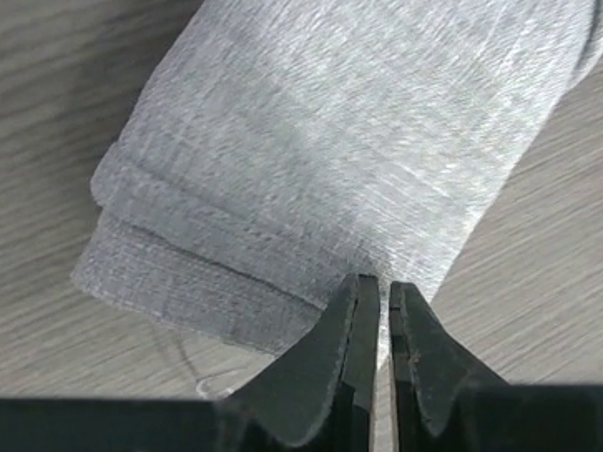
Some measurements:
Depth estimate for the spot at pixel (416,358), please. I need it in centimetres. Leave out the unit. -> 9.3
What distance separates the spot at pixel (507,108) from the camera? I need it in centimetres. Leave out the unit. -> 13.9
Estimate depth: the spot at pixel (311,57). I need it in centimetres. Leave out the unit. -> 12.7
need distance the spot at pixel (349,25) to the spot at pixel (311,57)
I need it in centimetres. Leave out the unit. -> 1.0
